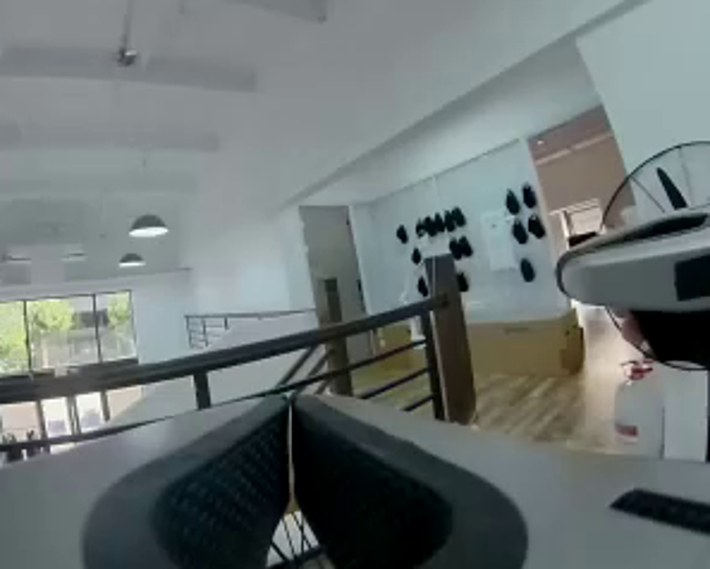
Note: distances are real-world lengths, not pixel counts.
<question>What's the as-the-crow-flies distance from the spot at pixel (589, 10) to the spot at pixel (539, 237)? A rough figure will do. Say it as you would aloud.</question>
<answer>two hundred sixty-one centimetres</answer>
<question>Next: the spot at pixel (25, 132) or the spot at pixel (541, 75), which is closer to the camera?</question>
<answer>the spot at pixel (541, 75)</answer>
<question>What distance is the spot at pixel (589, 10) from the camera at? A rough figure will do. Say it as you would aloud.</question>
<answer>one hundred thirty-six centimetres</answer>
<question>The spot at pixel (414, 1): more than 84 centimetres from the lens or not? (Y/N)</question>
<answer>Y</answer>
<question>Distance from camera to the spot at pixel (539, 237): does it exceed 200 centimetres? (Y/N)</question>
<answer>Y</answer>
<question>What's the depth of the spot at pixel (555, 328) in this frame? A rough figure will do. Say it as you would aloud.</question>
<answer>three hundred thirty-one centimetres</answer>
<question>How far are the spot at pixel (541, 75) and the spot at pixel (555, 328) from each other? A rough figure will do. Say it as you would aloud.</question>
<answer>two hundred twenty-four centimetres</answer>
